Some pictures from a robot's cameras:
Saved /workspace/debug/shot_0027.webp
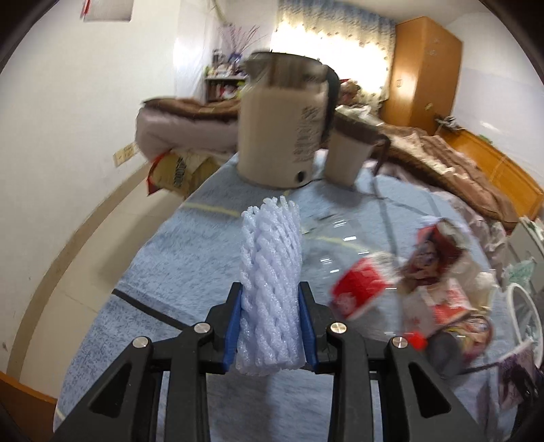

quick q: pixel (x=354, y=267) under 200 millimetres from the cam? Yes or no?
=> Yes.
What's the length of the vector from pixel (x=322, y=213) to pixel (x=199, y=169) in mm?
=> Estimated: 433 millimetres.
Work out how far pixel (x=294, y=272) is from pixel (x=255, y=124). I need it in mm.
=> About 240 millimetres apart.
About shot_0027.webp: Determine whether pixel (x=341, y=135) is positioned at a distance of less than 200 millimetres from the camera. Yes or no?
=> No.
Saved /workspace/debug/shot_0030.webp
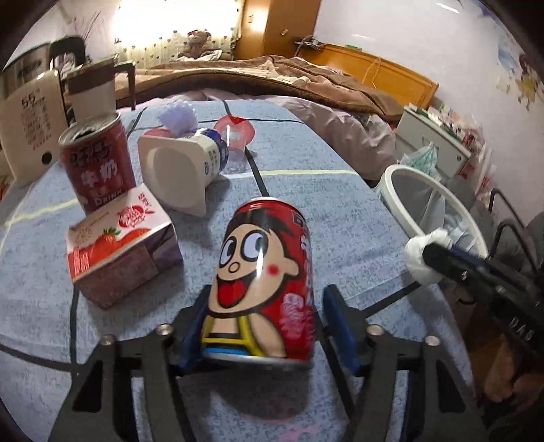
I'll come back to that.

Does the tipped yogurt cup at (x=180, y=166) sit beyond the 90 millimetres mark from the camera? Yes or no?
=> Yes.
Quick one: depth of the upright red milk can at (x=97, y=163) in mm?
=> It's 86 millimetres away.
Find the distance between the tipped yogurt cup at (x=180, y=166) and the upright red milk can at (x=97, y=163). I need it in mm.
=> Around 58 millimetres, point to point.
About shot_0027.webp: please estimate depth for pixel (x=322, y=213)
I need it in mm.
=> About 283 millimetres.
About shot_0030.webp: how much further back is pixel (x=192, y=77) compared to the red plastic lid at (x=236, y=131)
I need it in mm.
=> Estimated 228 millimetres.
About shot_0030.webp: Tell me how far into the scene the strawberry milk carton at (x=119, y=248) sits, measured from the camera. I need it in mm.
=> It's roughly 91 millimetres from the lens.
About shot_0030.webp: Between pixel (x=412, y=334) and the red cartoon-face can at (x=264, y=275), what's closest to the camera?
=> The red cartoon-face can at (x=264, y=275) is in front.
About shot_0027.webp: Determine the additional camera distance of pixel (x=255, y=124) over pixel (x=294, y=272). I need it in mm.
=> Just about 156 millimetres.
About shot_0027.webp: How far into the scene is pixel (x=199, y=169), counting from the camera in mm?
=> Pixel (x=199, y=169) sits about 572 millimetres away.
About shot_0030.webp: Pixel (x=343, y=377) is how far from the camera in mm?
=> Depth: 96 millimetres.
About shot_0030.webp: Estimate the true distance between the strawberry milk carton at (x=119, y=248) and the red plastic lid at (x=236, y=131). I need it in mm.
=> About 170 millimetres apart.
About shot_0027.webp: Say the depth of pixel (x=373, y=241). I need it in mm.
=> Depth: 252 millimetres.
